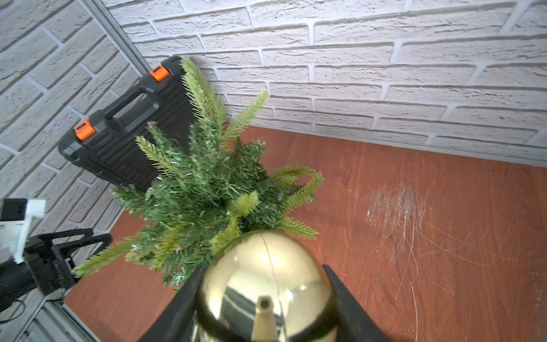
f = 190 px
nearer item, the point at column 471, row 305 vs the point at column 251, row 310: the point at column 251, row 310
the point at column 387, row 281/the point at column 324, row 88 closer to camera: the point at column 387, row 281
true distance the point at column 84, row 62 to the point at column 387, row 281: 0.963 m
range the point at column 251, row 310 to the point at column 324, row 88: 0.527 m
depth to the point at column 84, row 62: 0.575 m
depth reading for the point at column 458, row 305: 0.352 m
